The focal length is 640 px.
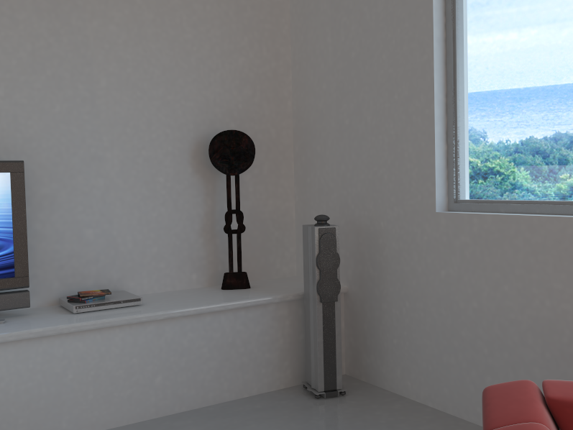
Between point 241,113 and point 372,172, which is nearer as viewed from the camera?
point 372,172

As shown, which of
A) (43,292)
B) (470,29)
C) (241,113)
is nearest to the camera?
(470,29)

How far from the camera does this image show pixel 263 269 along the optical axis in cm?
493

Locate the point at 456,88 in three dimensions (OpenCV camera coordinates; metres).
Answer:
(1.01, -0.75, 3.80)

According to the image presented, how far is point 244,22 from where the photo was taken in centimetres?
477

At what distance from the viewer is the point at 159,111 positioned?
442cm

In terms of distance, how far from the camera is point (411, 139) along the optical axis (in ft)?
13.0

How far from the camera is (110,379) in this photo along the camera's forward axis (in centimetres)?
368

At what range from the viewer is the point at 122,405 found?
12.2 feet

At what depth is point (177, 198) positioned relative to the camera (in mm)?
4519

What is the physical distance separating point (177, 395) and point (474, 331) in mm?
1811

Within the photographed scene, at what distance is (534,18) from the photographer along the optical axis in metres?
3.35

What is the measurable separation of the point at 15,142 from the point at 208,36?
1561 millimetres

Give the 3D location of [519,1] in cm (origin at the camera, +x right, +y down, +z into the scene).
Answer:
(124, -114, 343)

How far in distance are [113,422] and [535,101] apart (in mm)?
2949

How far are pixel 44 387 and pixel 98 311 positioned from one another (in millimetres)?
542

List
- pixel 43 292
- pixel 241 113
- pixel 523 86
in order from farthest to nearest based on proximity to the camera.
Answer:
1. pixel 241 113
2. pixel 43 292
3. pixel 523 86

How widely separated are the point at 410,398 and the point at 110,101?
276 cm

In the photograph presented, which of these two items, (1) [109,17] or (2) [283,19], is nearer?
(1) [109,17]

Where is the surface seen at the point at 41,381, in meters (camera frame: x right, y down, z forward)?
(-1.34, 0.91, 3.46)

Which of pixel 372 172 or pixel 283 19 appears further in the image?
pixel 283 19

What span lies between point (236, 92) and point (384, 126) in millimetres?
1224

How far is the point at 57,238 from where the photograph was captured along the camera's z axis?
4.07 m
